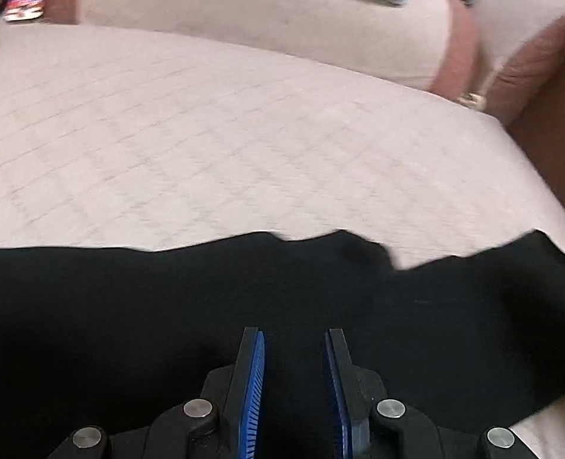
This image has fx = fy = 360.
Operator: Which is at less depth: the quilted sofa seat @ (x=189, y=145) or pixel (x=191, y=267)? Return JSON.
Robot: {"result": "pixel (x=191, y=267)"}
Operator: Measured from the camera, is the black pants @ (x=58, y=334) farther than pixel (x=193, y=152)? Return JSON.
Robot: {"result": false}
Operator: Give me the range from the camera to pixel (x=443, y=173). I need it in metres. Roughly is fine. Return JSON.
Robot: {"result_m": 0.38}
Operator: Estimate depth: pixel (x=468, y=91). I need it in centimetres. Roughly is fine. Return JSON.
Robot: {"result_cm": 65}
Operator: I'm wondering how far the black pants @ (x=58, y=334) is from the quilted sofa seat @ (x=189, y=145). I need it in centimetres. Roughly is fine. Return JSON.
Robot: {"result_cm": 19}
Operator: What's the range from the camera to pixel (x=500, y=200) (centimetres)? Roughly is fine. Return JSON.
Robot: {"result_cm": 39}
